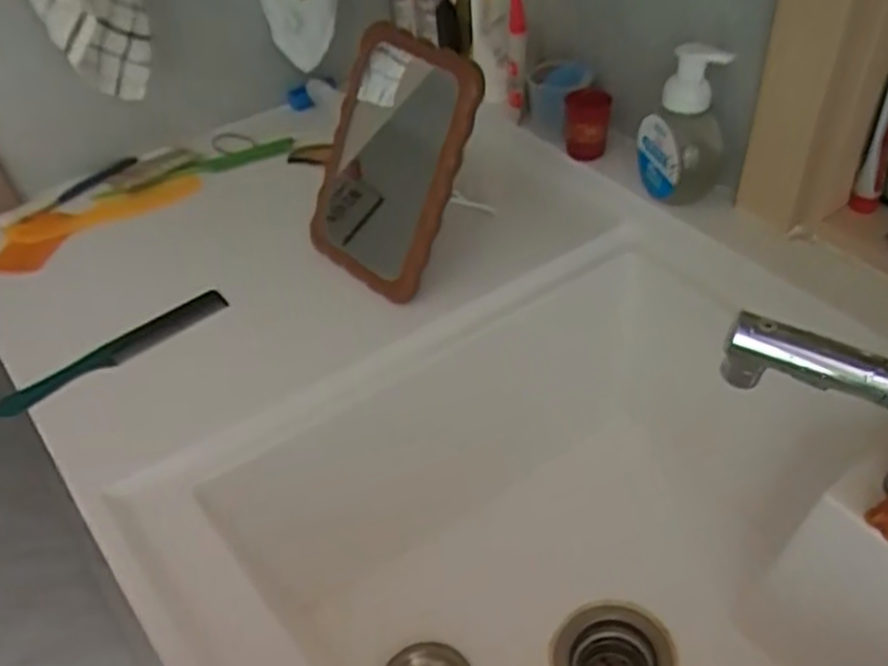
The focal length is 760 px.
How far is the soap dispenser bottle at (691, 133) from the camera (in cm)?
71.1
